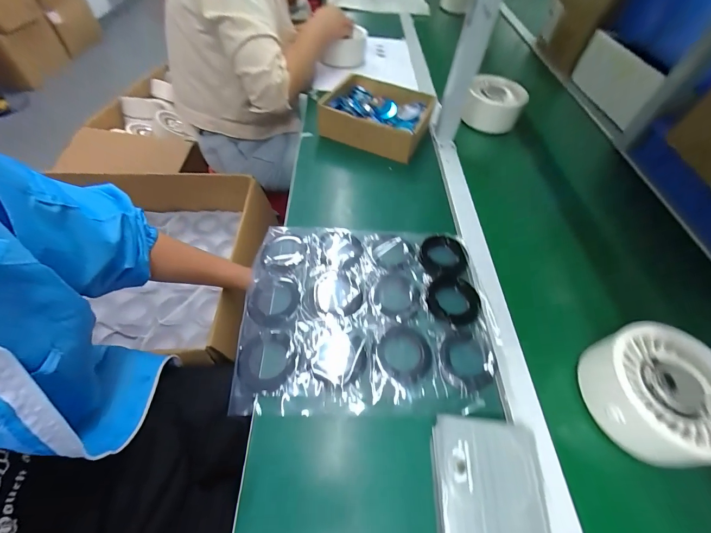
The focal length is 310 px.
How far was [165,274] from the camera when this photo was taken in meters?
0.505

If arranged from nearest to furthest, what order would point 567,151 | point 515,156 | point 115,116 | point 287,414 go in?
point 287,414, point 515,156, point 567,151, point 115,116

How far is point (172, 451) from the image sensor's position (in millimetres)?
423

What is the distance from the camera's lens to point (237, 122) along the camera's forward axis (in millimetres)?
833

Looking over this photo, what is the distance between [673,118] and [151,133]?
62.63 inches

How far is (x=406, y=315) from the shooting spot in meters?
0.434

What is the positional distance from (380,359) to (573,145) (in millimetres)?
1084

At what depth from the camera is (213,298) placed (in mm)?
715

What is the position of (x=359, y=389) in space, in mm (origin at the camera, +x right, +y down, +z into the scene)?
(5, 147, 375)

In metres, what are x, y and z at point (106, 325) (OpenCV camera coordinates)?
(-0.522, 0.125, 0.657)

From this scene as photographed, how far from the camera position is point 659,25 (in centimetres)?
77.3

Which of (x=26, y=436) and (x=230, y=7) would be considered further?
(x=230, y=7)

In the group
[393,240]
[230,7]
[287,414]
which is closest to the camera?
[287,414]

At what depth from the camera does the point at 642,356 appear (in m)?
0.366

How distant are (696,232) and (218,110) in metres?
1.155

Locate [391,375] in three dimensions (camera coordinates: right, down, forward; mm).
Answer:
(44, 134, 386)

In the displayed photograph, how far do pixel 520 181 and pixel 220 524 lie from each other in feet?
3.027

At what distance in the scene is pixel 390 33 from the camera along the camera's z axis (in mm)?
1051

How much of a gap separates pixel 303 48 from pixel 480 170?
1.850ft

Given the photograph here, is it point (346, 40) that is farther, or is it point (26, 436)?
point (346, 40)

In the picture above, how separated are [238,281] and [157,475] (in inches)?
11.23

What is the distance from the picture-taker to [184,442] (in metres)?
0.432

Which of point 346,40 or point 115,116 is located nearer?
point 346,40
